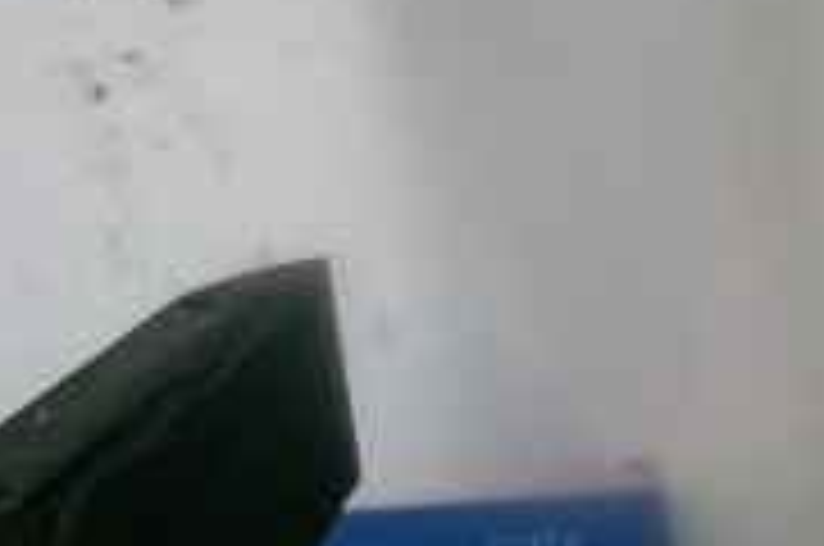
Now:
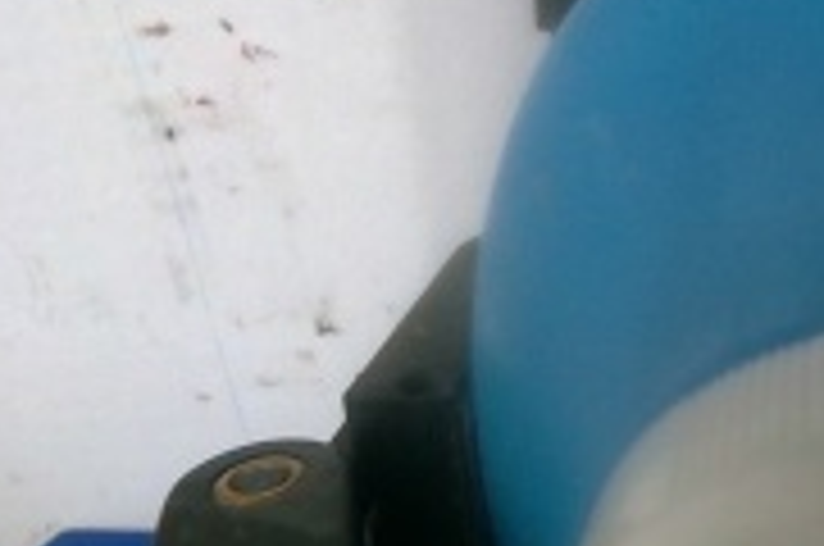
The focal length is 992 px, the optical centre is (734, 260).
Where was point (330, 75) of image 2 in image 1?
[254, 15]
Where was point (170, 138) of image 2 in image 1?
[99, 97]
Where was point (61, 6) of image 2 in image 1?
out of view
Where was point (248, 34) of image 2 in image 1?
out of view
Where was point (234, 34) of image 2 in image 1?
out of view
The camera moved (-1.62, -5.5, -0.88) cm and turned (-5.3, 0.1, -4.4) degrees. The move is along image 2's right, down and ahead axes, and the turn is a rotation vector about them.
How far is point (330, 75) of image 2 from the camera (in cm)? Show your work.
In image 1: (254, 15)
Lens distortion: small
With the camera's turn undone = (254, 15) rotated by (5.3, -0.1, 4.4) degrees = (262, -123)
Parallax in y = -123 − 75 = -198 px
Pixels from centre = -123 − 260 = -383 px
Depth = (focal length × move down − pixels from centre × move ahead) / parallax = (992 × (-5.5) − (-383) × (-0.88)) / (-198) = (-5456 − 337.04) / (-198) = -5793.04 / (-198) = 29.3 cm
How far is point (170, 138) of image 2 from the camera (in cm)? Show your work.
In image 1: (99, 97)
Lens distortion: small
With the camera's turn undone = (99, 97) rotated by (5.3, -0.1, 4.4) degrees = (101, -49)
Parallax in y = -49 − 138 = -187 px
Pixels from centre = -49 − 260 = -309 px
Depth = (focal length × move down − pixels from centre × move ahead) / parallax = (992 × (-5.5) − (-309) × (-0.88)) / (-187) = (-5456 − 271.92) / (-187) = -5727.92 / (-187) = 30.6 cm
